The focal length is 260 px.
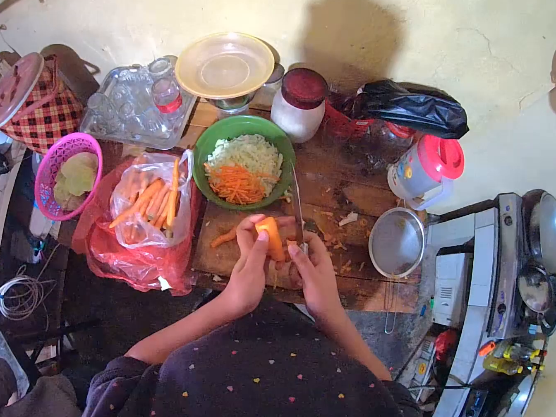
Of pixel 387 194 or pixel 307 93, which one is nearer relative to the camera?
pixel 307 93

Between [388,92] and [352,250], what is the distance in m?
0.41

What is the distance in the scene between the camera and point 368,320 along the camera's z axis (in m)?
1.29

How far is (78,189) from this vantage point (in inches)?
19.85

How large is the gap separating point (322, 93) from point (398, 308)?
607 mm

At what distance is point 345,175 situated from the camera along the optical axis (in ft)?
2.23

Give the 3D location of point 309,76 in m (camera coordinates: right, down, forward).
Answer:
(0.076, -0.296, 0.517)

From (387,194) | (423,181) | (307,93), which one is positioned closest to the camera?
(307,93)

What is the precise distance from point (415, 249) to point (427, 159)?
0.24 m

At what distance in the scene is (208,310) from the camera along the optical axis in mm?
323

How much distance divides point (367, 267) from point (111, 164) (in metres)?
0.80

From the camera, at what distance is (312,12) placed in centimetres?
43.8

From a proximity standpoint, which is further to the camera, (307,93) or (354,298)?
(354,298)

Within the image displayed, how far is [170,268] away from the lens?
1.804 ft

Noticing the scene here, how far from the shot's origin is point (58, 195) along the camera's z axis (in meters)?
0.51

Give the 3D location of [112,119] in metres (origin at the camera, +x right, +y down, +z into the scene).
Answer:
(-0.491, -0.269, 0.613)

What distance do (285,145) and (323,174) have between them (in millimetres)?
139

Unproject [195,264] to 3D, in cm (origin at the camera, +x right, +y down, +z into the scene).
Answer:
(-19.6, 13.3, 57.7)

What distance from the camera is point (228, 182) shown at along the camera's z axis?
0.58 metres

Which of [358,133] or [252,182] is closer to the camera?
[252,182]

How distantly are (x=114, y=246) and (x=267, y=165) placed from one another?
463 millimetres

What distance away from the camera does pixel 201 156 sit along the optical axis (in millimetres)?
610

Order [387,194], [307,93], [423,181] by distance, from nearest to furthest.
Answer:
[307,93] → [423,181] → [387,194]
